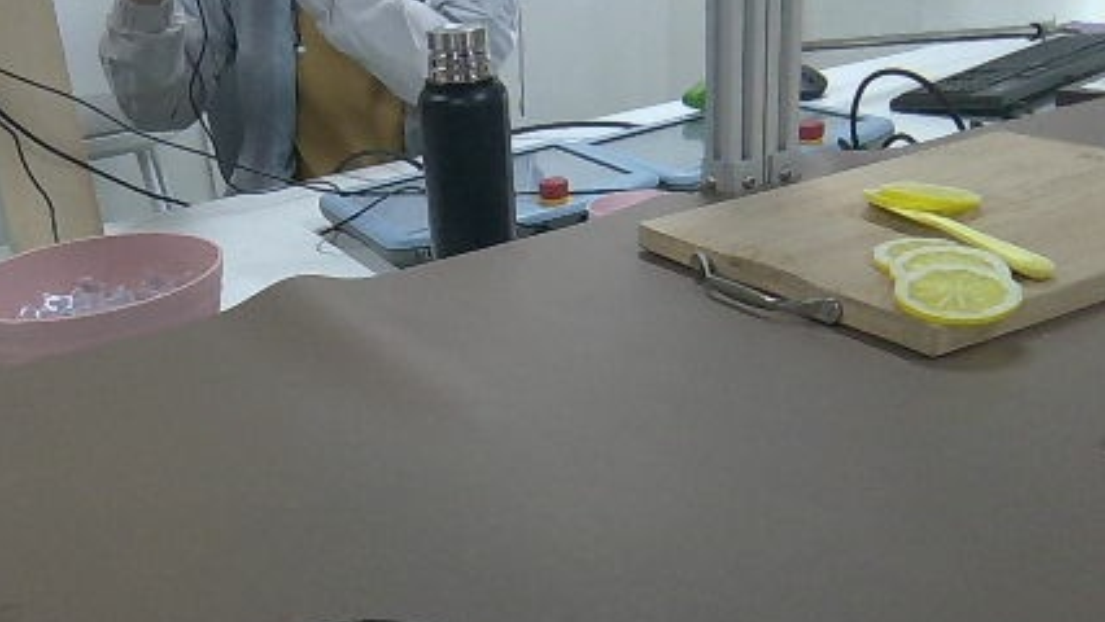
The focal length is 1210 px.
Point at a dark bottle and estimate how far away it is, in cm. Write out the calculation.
Position in the image: (463, 104)
Edge pixels: (425, 143), (510, 137)
Size in pixels = √((510 - 425)² + (143 - 137)²) = 85 px
Real size ≈ 6.6 cm
Distance = focal length · real size / size in pixels = 1210 · 6.6 / 85 = 94.0 cm
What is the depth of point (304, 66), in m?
1.597
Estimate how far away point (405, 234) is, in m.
1.128
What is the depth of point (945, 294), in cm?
59.2
